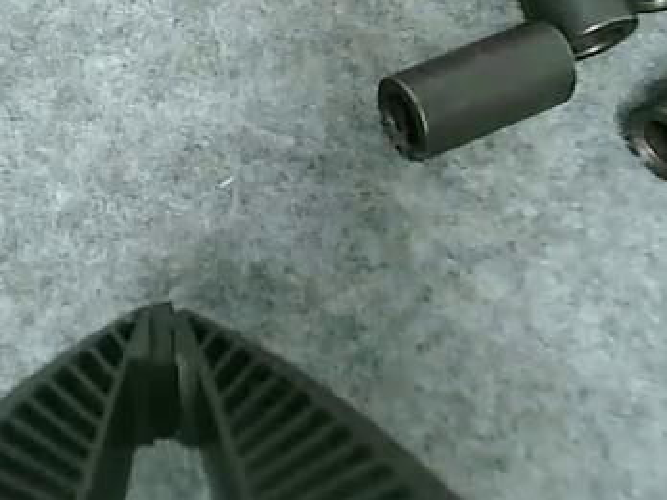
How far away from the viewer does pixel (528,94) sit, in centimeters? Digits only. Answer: 17.0
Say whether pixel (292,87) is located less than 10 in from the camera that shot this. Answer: yep
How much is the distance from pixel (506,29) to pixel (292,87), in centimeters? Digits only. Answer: 4.9
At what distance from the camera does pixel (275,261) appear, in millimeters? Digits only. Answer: 168
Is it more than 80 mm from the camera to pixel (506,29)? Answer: yep
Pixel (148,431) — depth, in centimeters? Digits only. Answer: 12.1
